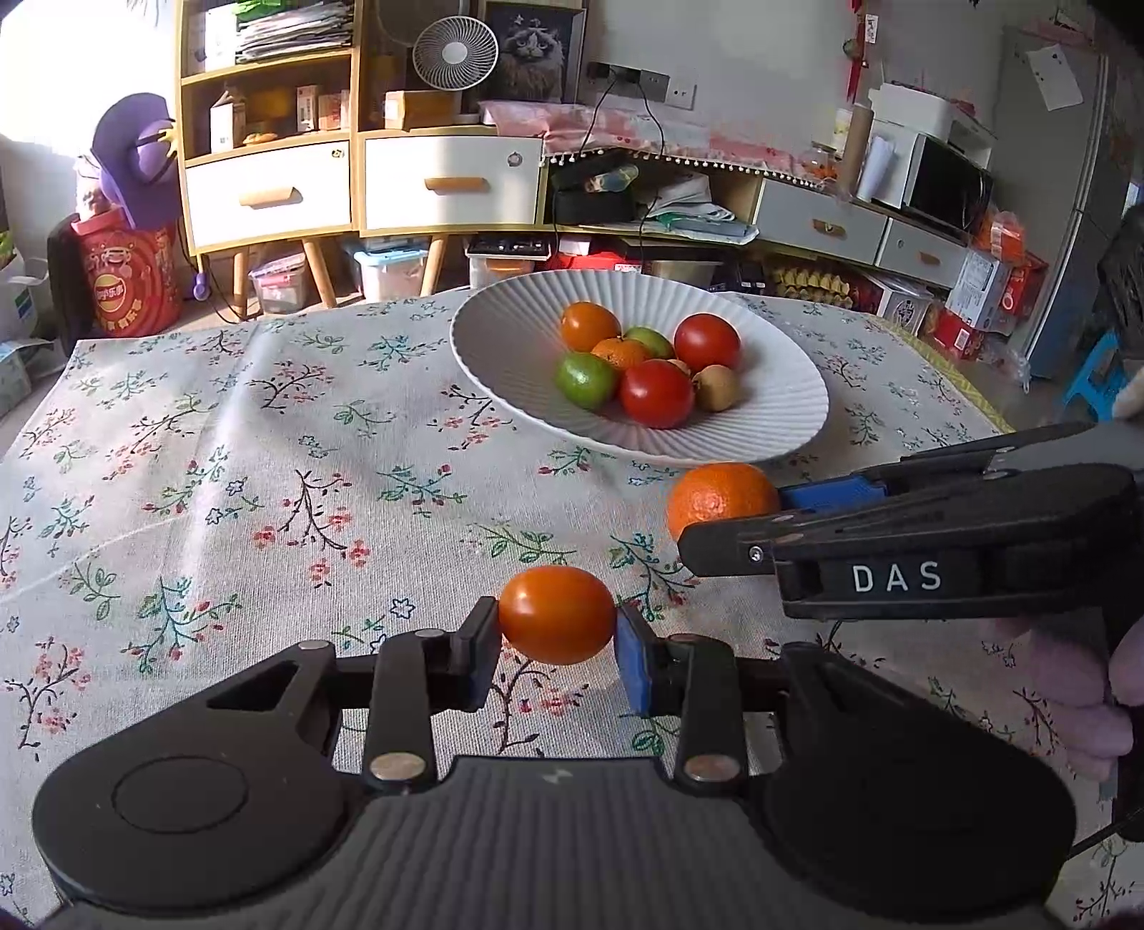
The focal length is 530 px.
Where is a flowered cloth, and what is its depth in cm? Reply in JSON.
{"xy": [216, 498], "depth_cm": 20.9}
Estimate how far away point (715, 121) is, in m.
1.160
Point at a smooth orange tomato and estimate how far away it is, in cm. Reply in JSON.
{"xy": [558, 612], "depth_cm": 13.8}
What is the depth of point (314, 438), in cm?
24.6
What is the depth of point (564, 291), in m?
0.334
